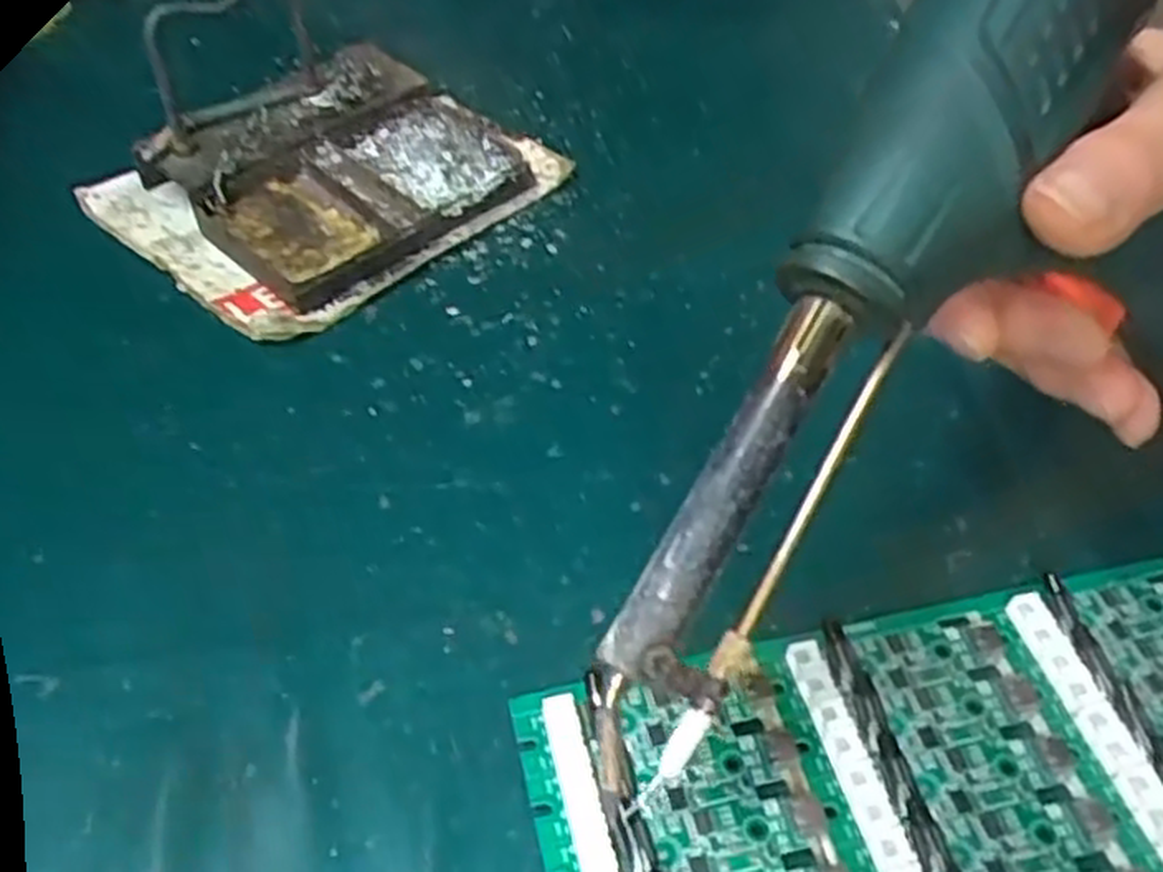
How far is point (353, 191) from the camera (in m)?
0.359
